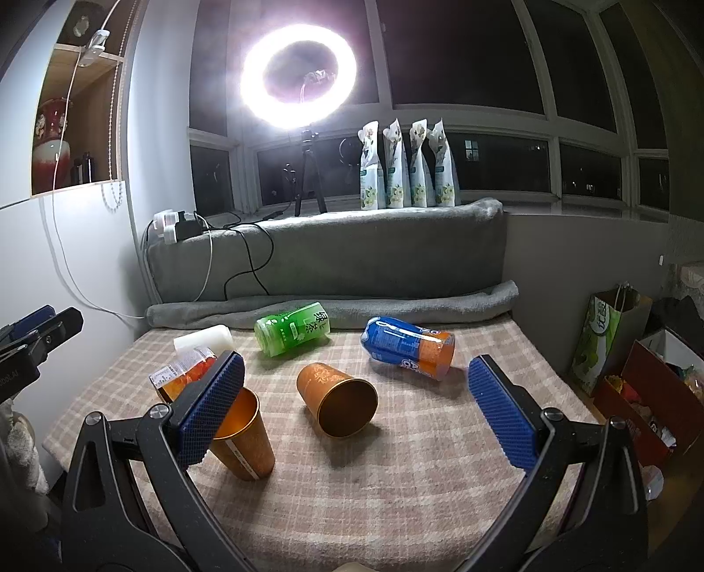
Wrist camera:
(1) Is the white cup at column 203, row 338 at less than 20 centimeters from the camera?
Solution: no
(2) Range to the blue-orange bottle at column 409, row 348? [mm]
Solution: Depth: 338 millimeters.
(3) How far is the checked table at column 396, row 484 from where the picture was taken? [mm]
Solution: The depth is 198 millimeters.
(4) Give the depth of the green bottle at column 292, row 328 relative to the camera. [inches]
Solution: It's roughly 16.8 inches from the lens.
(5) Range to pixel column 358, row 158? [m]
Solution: Pixel column 358, row 158 sits about 1.214 meters away.
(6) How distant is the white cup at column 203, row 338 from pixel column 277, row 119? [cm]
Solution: I'd say 48.6 centimeters.
